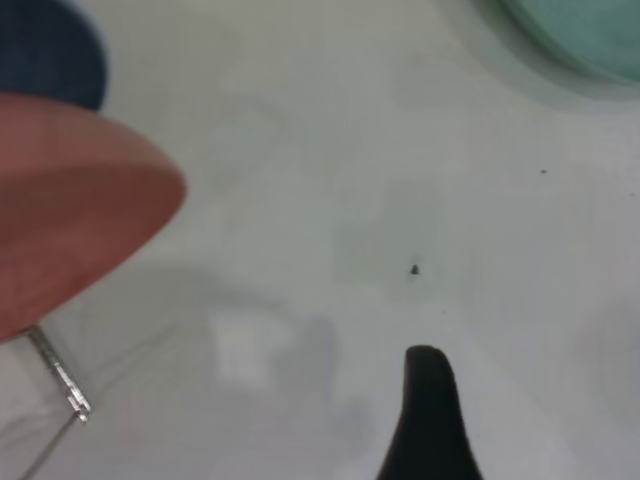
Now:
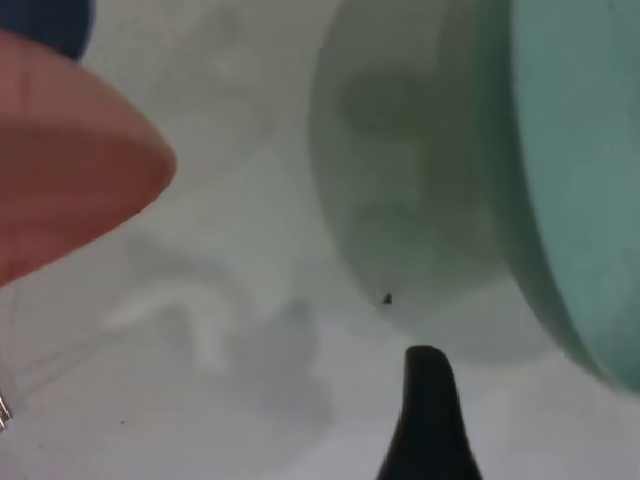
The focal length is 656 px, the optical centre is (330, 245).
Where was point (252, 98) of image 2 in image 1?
[268, 108]
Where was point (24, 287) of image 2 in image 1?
[89, 299]
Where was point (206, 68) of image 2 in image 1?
[223, 87]
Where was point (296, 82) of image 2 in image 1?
[306, 88]
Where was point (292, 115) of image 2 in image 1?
[306, 119]
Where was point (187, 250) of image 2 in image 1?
[225, 252]
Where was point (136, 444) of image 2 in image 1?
[201, 425]
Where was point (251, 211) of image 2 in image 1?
[278, 210]
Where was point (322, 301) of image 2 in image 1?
[353, 284]
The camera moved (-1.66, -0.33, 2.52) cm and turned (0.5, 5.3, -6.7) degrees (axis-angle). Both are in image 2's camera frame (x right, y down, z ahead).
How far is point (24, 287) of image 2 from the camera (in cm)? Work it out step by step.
Same point in image 1: (89, 299)
Lens distortion: small
Without the rotation = (89, 299) rotated by (-0.5, -5.3, 6.7) degrees = (12, 274)
Shift in y = 274 - 287 = -13 px
Pixels from centre = 274 - 245 = 29 px
Depth = (focal length · move down - pixels from centre · move ahead) / shift = (656 · (-0.33) - 29 · 2.52) / (-13) = (-216.48 - 73.08) / (-13) = -289.56 / (-13) = 22.3 cm
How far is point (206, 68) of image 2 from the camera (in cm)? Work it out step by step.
Same point in image 1: (223, 87)
Lens distortion: small
Without the rotation = (223, 87) rotated by (-0.5, -5.3, 6.7) degrees = (179, 75)
Shift in x = 179 - 206 = -27 px
Pixels from centre = 179 - 330 = -151 px
Depth = (focal length · move right - pixels from centre · move ahead) / shift = (656 · (-1.66) - (-151) · 2.52) / (-27) = (-1088.96 - (-380.52)) / (-27) = -708.44 / (-27) = 26.2 cm
